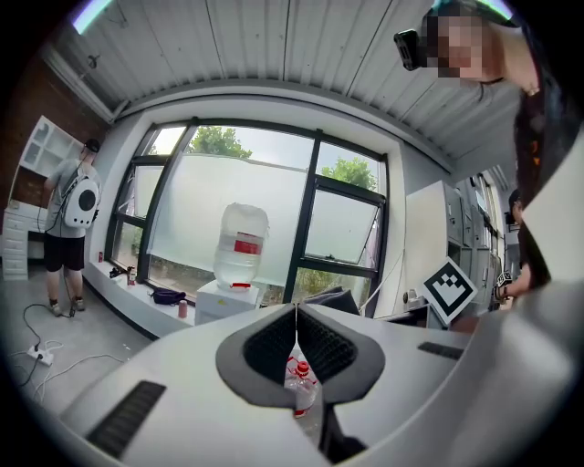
Input: Give the depth of pixel [310, 236] relative to the camera. (Unit: metres) Tell me briefly.
Output: 1.32 m or so.
Input: How far off is the dispenser at [223, 302] from whoever took this picture? (Unit: metres) Tell me briefly.
Output: Estimated at 0.59 m.
Input: Is the gap between the camera and pixel [305, 147] smaller than 0.6 m?
Output: No.
Input: distance the dispenser at [223, 302] and pixel [404, 202]
(Unit: metres) Tell me briefly.
Output: It's about 1.69 m.
Input: How far does the camera sit from pixel [404, 202]? (Unit: metres) Tell me briefly.
Output: Approximately 1.15 m.
Input: Is distance camera to pixel [190, 185] smaller than 2.3 m?
Output: Yes.
Input: Pixel [313, 183] and pixel [310, 236]: distance? (Unit: metres) Tell me briefly.
Output: approx 0.54 m
